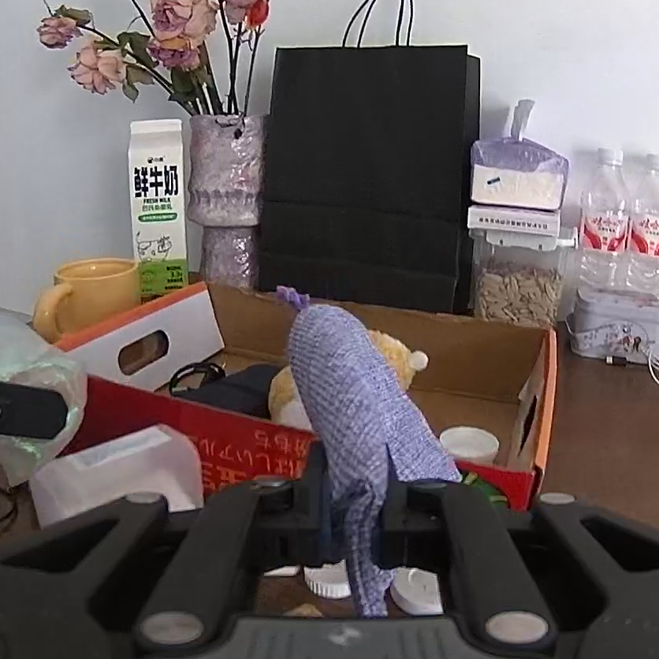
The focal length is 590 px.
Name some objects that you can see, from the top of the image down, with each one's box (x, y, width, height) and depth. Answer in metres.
1. black paper bag: [259, 43, 221, 270], 0.668 m
2. flower vase: [187, 115, 79, 173], 0.720 m
3. milk carton: [128, 119, 60, 181], 0.702 m
4. plastic water bottle: [579, 148, 50, 141], 0.635 m
5. clear plastic container: [473, 229, 95, 98], 0.622 m
6. yellow mug: [32, 258, 109, 85], 0.541 m
7. red cardboard box: [61, 284, 496, 225], 0.478 m
8. yellow plush toy: [268, 330, 160, 100], 0.364 m
9. clear plastic container: [30, 425, 173, 102], 0.274 m

